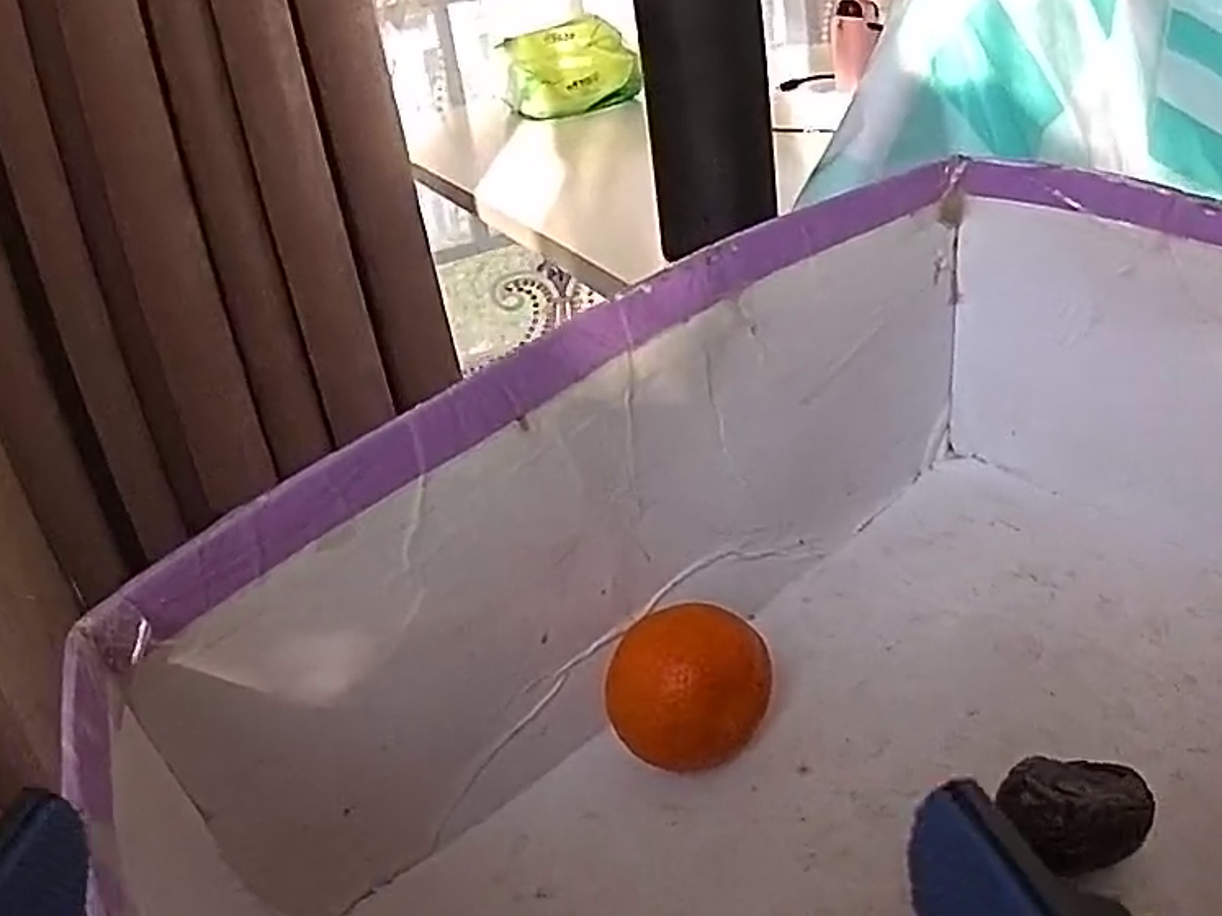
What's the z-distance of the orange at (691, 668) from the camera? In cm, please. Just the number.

24.7

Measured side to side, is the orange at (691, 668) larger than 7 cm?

No

